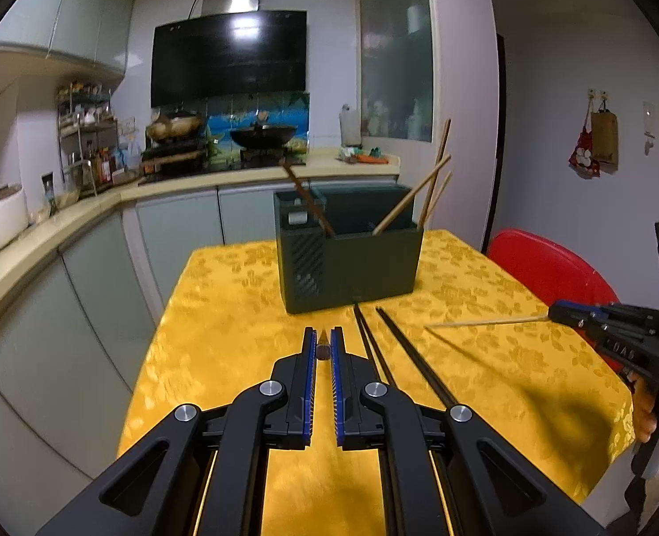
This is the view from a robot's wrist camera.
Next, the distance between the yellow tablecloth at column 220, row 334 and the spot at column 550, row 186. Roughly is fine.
~88 inches
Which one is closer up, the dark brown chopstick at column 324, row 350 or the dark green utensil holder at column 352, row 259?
That's the dark brown chopstick.
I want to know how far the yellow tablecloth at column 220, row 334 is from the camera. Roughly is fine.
The depth is 13 inches.
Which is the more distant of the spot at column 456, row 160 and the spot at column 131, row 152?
The spot at column 131, row 152, I'd say.
